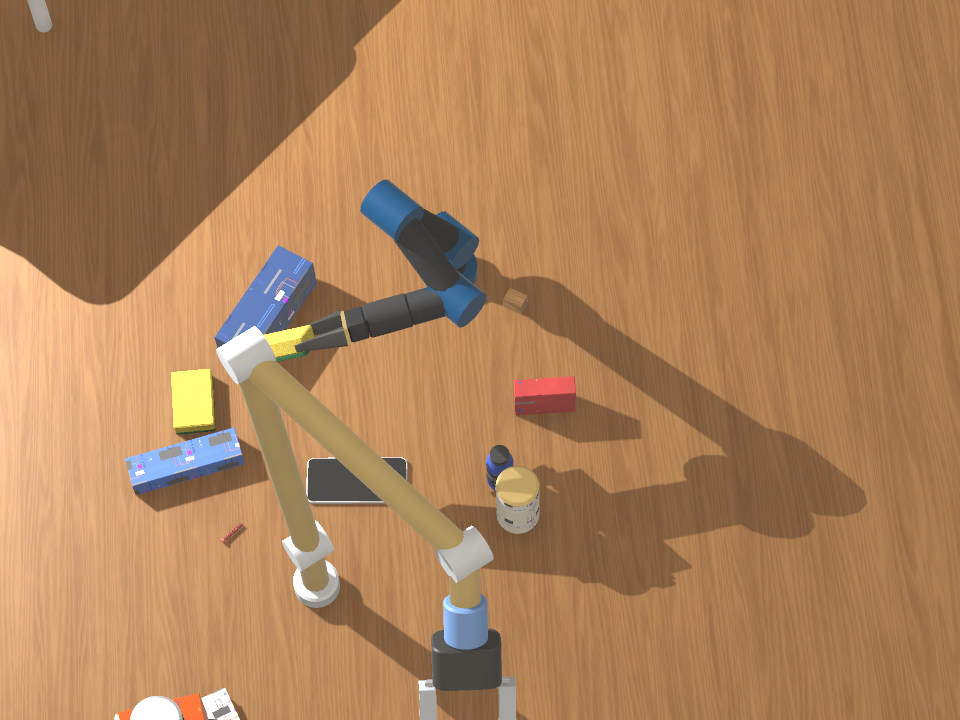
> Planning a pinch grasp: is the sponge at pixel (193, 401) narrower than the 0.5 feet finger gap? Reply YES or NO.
YES
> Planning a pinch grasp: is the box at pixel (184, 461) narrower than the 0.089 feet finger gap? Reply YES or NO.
NO
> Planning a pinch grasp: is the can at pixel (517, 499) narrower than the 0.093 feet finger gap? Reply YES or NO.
NO
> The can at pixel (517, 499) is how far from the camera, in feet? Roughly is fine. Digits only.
13
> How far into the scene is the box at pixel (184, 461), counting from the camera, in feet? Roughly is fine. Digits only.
13
